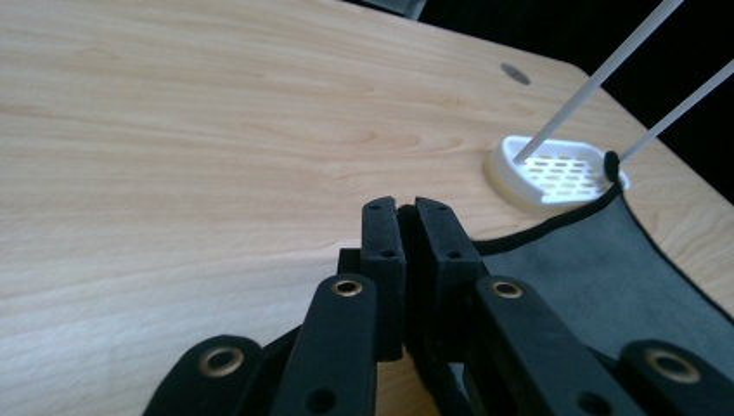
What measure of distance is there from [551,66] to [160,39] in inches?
23.19

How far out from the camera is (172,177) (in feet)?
0.641

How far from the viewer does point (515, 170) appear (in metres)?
0.288

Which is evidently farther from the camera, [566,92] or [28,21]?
[566,92]

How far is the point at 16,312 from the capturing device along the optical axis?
0.135 m

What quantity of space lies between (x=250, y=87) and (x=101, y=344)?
189mm

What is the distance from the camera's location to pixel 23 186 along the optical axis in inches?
6.42

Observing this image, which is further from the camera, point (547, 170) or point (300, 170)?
point (547, 170)

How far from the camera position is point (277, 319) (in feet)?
0.557

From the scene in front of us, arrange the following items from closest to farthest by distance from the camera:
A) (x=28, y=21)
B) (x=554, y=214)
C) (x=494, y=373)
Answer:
1. (x=494, y=373)
2. (x=28, y=21)
3. (x=554, y=214)

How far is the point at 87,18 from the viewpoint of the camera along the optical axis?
0.806 feet

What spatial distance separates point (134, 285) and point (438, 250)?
0.458ft

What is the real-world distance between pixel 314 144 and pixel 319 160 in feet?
0.049

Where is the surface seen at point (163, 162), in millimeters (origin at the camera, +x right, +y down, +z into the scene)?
(-109, -25, 199)

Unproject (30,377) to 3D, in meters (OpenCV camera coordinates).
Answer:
(-0.113, 0.056, 0.125)

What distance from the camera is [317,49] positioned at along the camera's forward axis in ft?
1.127

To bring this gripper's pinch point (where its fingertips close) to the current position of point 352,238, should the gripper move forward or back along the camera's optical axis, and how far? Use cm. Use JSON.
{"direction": "forward", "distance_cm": 10.2}

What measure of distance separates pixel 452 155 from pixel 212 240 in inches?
8.20

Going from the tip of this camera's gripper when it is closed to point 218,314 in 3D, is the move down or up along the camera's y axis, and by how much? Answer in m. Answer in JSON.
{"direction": "down", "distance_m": 0.038}

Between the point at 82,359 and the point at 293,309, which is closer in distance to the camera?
the point at 82,359

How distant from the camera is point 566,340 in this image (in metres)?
0.055

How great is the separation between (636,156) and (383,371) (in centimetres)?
50.0

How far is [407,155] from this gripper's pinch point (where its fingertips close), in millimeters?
185

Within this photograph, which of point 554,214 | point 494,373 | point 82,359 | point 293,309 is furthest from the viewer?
point 554,214

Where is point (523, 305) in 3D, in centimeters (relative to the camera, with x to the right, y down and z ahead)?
(2.6, 1.6, 6.3)

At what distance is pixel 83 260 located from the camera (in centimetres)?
15.3

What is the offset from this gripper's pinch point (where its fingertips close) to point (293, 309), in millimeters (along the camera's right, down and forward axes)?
(-44, 40, 62)
